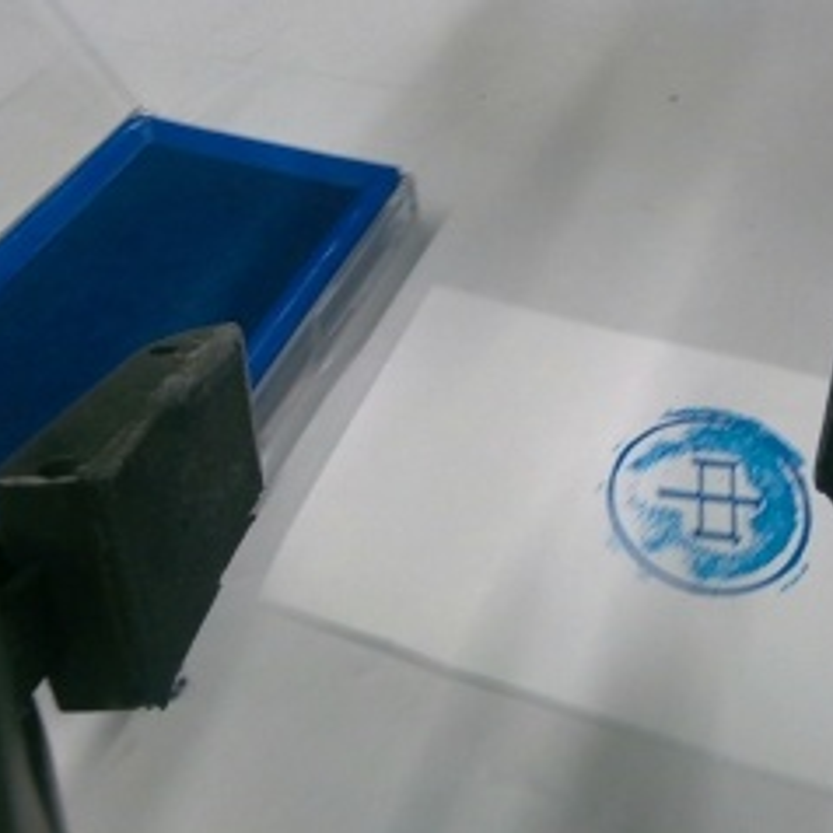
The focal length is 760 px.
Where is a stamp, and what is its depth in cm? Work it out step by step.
Position in the image: (708, 498)
Opposite edges: (607, 500), (806, 500)
Size in the image = 806 − 607 = 199 px
Real size ≈ 4.0 cm
Depth = focal length × real size / size in the image = 760 × 4.0 / 199 = 15.3 cm
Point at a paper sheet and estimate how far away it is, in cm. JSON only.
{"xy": [460, 551], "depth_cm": 14.9}
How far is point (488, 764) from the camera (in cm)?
12.7
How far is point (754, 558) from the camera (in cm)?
14.5
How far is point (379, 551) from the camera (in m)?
0.15
